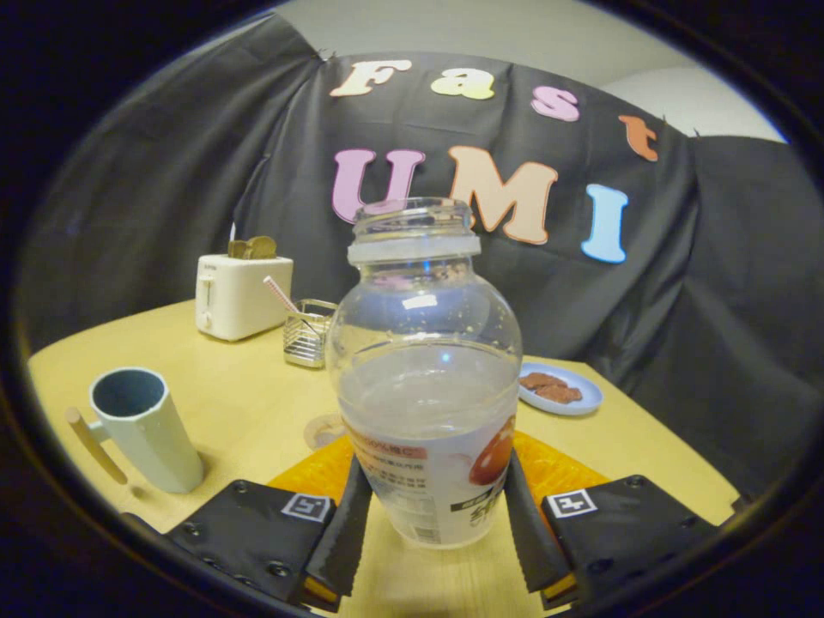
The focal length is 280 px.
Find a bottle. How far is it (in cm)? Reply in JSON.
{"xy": [424, 337], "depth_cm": 7.7}
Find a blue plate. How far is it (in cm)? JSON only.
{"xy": [584, 406], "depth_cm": 39.0}
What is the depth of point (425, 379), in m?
0.08
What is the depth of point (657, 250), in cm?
68.9
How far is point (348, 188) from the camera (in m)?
0.77
